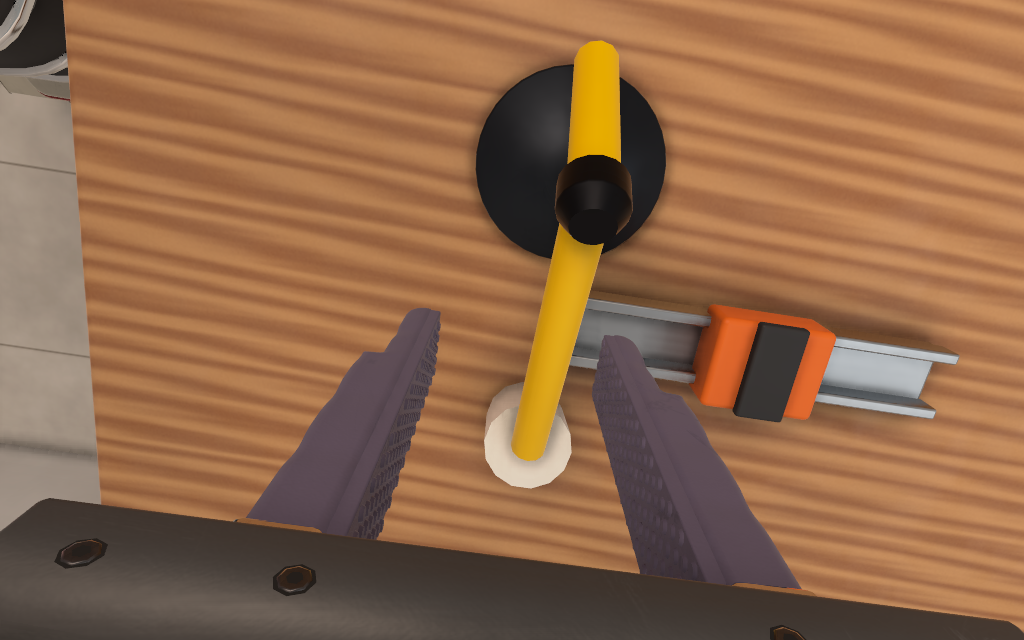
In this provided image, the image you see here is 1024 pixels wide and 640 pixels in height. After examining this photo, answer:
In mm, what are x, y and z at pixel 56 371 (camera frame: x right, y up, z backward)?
(-1012, -114, -1301)

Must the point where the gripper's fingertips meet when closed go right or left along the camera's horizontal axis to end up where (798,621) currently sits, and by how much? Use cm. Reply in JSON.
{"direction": "right", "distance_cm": 3.3}

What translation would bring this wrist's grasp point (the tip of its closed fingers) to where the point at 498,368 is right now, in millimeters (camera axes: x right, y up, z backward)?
(-12, -23, -211)

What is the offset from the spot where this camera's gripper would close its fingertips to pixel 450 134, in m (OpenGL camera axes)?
(-0.041, 0.129, -0.162)

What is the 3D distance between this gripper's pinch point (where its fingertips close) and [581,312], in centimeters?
8.9

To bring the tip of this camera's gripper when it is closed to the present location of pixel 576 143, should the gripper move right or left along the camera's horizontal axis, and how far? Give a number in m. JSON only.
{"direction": "right", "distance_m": 0.026}

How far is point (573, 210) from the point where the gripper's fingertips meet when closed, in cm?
6.4

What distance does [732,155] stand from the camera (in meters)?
0.372

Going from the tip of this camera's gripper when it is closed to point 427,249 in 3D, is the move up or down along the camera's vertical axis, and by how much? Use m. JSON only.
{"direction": "up", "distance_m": 0.059}

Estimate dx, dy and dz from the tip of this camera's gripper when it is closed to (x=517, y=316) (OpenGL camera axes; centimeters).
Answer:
(0.2, 1.4, -19.9)

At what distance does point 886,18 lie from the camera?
13.64 inches

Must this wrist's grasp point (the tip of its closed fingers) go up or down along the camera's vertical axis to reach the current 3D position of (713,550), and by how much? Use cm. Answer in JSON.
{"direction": "down", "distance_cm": 2.7}

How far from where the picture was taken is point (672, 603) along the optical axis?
72 mm

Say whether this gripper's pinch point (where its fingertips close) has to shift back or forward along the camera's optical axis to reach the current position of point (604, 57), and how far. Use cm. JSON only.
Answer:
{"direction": "forward", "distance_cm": 8.5}

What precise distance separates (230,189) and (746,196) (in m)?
0.336

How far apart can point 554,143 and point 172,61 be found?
24.0 centimetres

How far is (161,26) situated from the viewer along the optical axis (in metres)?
0.353

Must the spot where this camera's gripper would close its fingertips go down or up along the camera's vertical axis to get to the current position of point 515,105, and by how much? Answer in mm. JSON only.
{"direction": "up", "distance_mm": 141}

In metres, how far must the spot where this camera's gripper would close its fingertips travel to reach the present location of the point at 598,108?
0.128

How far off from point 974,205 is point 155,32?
20.68 inches
